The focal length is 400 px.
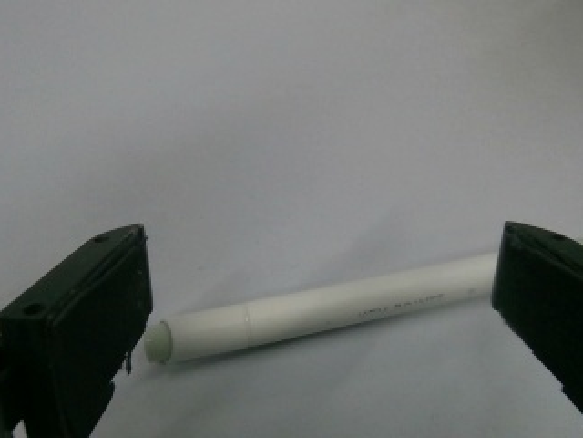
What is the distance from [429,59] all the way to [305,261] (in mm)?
127

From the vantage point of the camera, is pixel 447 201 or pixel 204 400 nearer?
pixel 204 400

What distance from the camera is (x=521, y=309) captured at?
86 mm

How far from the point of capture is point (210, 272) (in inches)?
5.16

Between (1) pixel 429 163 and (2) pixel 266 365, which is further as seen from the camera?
(1) pixel 429 163

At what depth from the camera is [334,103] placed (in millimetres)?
175

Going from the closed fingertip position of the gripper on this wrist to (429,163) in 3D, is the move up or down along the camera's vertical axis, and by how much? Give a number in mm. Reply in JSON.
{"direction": "up", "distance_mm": 30}

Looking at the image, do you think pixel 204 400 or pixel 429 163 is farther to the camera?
pixel 429 163

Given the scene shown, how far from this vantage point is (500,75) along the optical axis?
0.193 metres

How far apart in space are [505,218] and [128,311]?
0.136 meters

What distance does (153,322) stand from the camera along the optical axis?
121 mm

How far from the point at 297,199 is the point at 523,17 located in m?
0.178

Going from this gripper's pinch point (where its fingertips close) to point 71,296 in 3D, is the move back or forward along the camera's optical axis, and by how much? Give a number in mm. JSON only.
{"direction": "back", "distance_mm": 52}

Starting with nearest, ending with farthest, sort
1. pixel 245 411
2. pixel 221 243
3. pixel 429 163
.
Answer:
pixel 245 411, pixel 221 243, pixel 429 163

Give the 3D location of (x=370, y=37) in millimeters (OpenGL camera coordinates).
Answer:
(40, 92, -200)

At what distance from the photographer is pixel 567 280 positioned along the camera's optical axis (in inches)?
2.88

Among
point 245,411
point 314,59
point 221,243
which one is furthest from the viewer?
point 314,59

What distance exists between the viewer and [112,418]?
10.7 centimetres

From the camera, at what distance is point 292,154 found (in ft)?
0.520

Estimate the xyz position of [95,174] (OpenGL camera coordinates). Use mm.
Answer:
(-74, 17, -147)

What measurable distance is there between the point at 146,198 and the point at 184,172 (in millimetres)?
17

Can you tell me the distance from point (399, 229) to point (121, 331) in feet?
0.334

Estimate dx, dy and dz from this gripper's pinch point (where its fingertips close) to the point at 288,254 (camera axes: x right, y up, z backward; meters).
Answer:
(-0.008, -0.005, -0.023)

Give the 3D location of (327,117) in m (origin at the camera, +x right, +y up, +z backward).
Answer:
(0.015, 0.043, -0.170)

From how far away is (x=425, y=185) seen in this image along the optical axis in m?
0.156

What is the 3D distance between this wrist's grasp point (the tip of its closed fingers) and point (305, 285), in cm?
2.3
